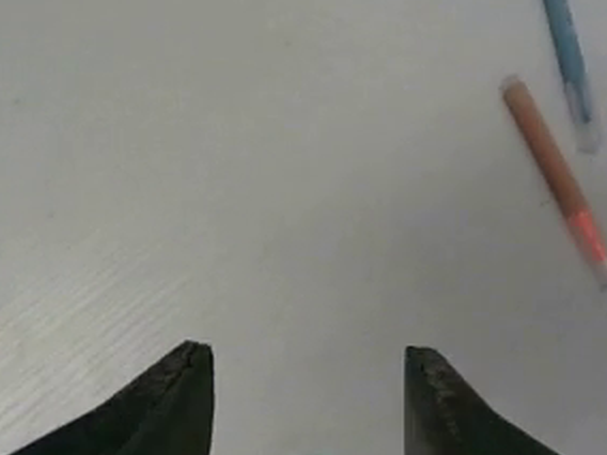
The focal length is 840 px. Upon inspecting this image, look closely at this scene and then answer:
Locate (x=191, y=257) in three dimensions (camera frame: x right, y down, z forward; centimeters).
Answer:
(-4.7, 1.3, 35.7)

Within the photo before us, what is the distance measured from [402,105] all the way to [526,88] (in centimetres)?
7.4

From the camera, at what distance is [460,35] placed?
450 mm

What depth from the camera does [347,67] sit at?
42.0 centimetres

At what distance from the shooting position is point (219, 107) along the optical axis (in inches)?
15.33

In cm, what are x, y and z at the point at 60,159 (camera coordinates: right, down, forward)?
(-10.1, -2.8, 35.7)

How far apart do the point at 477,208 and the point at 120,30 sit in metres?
0.19

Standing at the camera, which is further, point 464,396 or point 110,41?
point 110,41

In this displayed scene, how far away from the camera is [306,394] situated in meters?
0.35

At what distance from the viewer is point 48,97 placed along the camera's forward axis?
367mm

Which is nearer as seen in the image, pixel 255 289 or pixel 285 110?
pixel 255 289

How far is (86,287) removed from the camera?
33.9 cm

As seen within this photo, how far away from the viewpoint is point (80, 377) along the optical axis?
1.064 ft

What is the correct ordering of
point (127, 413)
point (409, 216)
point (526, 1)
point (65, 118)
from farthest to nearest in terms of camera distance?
point (526, 1)
point (409, 216)
point (65, 118)
point (127, 413)

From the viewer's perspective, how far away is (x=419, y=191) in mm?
403

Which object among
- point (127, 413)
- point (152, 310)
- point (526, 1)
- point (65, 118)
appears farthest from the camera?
point (526, 1)

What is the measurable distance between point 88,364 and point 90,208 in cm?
6.6

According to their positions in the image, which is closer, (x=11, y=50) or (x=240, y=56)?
(x=11, y=50)

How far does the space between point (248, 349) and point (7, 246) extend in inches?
4.11

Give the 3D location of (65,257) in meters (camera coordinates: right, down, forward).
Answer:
(-0.096, 0.012, 0.341)

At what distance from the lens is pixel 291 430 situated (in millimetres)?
339

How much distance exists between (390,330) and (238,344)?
0.07 metres

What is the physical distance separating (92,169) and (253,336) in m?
0.10
